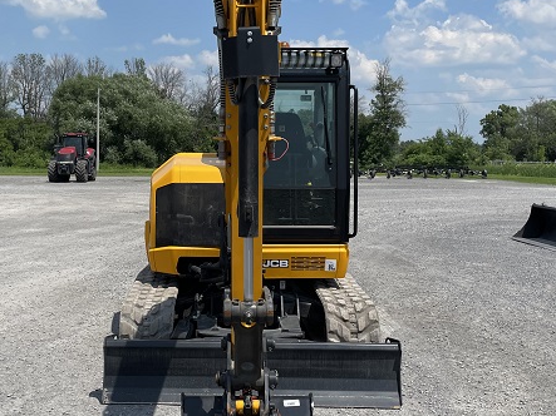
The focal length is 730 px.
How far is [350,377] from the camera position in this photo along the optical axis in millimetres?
5329

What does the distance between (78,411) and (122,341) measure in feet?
1.91

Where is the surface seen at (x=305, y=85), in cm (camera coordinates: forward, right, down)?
(595, 22, -100)

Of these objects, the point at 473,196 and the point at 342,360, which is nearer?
the point at 342,360

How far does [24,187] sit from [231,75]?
31.9 meters

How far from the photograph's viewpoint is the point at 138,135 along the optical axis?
62960 millimetres

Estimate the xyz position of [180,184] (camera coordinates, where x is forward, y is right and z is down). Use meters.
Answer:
(6.03, -0.82, -0.19)

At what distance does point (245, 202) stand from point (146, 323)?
2506mm

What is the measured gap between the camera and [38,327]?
7.61 metres

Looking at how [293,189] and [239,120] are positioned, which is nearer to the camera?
[239,120]

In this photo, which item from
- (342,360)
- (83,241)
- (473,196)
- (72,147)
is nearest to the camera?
(342,360)

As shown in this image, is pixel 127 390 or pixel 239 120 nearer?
pixel 239 120

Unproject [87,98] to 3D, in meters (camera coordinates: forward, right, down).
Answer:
(65.83, -17.65, -10.16)

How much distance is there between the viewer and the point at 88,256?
12.5 meters

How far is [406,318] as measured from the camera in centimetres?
850

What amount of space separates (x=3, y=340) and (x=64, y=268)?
421 cm

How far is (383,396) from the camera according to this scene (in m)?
5.30

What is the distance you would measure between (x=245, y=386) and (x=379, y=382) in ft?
6.74

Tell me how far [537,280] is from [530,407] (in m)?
5.95

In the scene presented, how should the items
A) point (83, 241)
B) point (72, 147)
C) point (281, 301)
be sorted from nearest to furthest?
1. point (281, 301)
2. point (83, 241)
3. point (72, 147)

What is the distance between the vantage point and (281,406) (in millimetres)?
3717

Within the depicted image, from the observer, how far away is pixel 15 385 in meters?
5.76

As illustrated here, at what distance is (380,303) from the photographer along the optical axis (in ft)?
30.6
